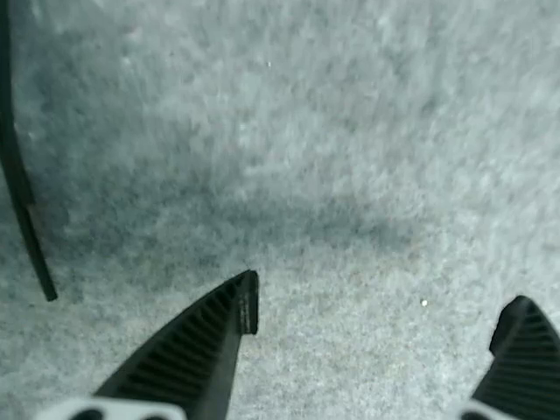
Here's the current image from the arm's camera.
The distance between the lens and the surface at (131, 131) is 5.4 in.
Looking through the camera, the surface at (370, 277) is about 5.8 in away.
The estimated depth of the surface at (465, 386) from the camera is 6.1 in.
